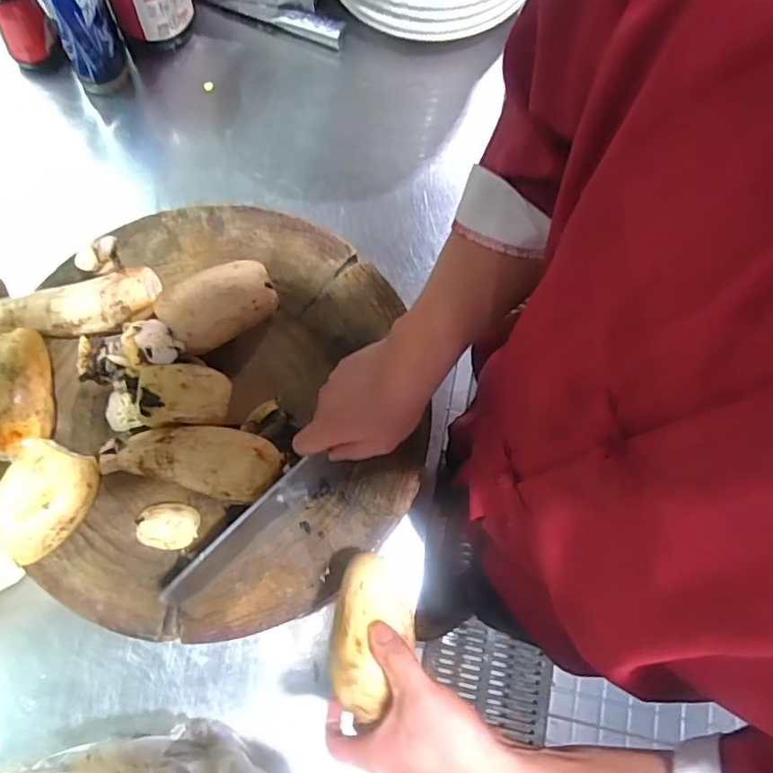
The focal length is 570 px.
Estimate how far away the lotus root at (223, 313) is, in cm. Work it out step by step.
Endpoints: (169, 330), (268, 272)
Actual span ≈ 11.8 cm
Apparent span = √((268 − 169)² + (330 − 272)²) = 115 px
Distance from the camera = focal length × actual span / apparent span = 570 × 11.8 / 115 = 58.5 cm
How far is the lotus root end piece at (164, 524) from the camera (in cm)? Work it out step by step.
Endpoints: (135, 527), (200, 527)
Actual span ≈ 6.2 cm
Apparent span = 200 − 135 = 65 px
Distance from the camera = focal length × actual span / apparent span = 570 × 6.2 / 65 = 54.4 cm
